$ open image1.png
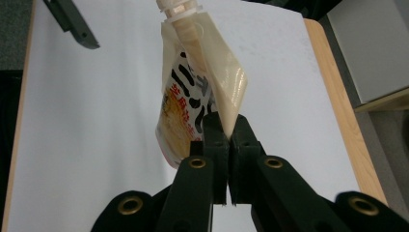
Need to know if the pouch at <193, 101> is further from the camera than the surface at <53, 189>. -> No.
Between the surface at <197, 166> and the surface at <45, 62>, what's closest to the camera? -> The surface at <197, 166>.
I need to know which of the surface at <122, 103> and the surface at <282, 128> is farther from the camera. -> The surface at <282, 128>.
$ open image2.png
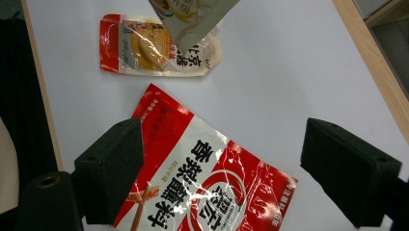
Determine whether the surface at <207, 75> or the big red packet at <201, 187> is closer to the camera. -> The big red packet at <201, 187>.
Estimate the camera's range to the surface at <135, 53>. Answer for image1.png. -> About 12.3 in.
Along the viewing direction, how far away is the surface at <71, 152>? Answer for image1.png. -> About 9.6 in.
